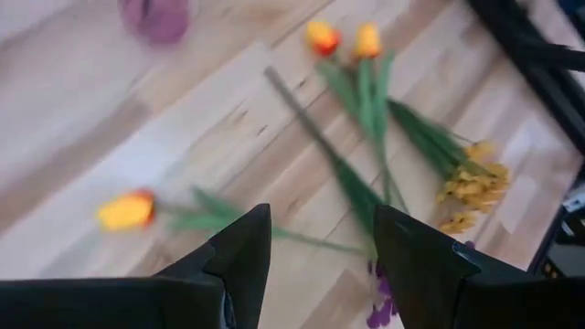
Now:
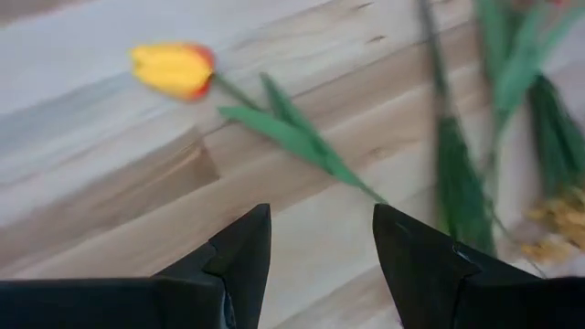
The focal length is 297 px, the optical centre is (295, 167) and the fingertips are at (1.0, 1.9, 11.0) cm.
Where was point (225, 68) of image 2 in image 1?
[163, 195]
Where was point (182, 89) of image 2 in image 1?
[136, 222]
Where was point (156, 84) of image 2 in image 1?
[118, 226]
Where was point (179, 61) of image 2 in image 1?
[129, 207]
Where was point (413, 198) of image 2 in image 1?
[338, 226]
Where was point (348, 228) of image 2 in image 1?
[296, 269]
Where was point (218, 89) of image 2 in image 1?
[163, 210]
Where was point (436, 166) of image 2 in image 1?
[345, 194]
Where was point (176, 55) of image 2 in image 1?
[126, 204]
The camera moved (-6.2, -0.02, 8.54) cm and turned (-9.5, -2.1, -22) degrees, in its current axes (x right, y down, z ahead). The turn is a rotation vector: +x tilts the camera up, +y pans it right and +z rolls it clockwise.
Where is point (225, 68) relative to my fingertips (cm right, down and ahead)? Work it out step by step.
In image 1: (163, 195)
Lens distortion: small
Corrected for the turn = (163, 195) rotated by (9.5, 2.1, 22) degrees = (183, 97)
Shift in x = 183 − 225 = -42 px
Pixels from centre = 183 − 295 = -112 px
Depth = (focal length × move right − pixels from centre × move ahead) / shift = (297 × (-6.2) − (-112) × 8.54) / (-42) = (-1841.4 − (-956.48)) / (-42) = -884.92 / (-42) = 21.1 cm
Right of the camera = (x − centre x) × depth / focal length = (225 − 295) × 21.1 / 297 = -5.0 cm
Down from the camera = (y − centre y) × depth / focal length = (68 − 167) × 21.1 / 297 = -7.0 cm
From the fingertips = (right, down, depth) − fingertips = (-5.0, -7.0, 21.1) − (1.0, 1.9, 11.0) = (-6.0, -8.9, 10.1) cm
Between the fingers? no
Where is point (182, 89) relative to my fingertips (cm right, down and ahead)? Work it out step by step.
In image 1: (136, 222)
Lens distortion: small
Corrected for the turn = (136, 222) rotated by (9.5, 2.1, 22) degrees = (150, 113)
Shift in x = 150 − 182 = -32 px
Pixels from centre = 150 − 295 = -145 px
Depth = (focal length × move right − pixels from centre × move ahead) / shift = (297 × (-6.2) − (-145) × 8.54) / (-32) = (-1841.4 − (-1238.3)) / (-32) = -603.1 / (-32) = 18.8 cm
Right of the camera = (x − centre x) × depth / focal length = (182 − 295) × 18.8 / 297 = -7.2 cm
Down from the camera = (y − centre y) × depth / focal length = (89 − 167) × 18.8 / 297 = -4.9 cm
From the fingertips = (right, down, depth) − fingertips = (-7.2, -4.9, 18.8) − (1.0, 1.9, 11.0) = (-8.2, -6.8, 7.8) cm
Between the fingers? no
